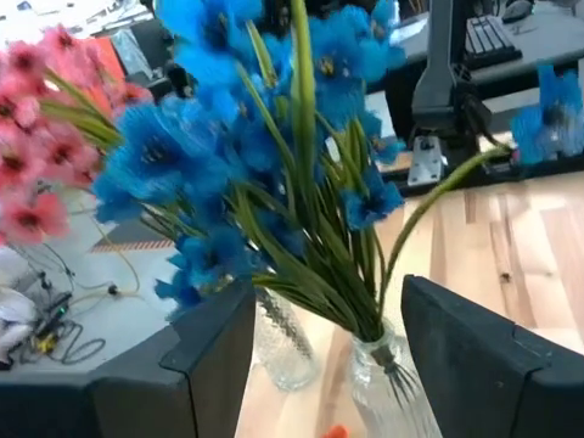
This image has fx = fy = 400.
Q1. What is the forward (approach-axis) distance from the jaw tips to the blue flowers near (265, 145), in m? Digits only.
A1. 0.054

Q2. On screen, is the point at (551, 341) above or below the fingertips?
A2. below

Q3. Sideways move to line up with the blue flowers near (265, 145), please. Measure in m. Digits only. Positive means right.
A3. -0.021

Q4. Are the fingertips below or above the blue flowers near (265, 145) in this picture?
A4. below

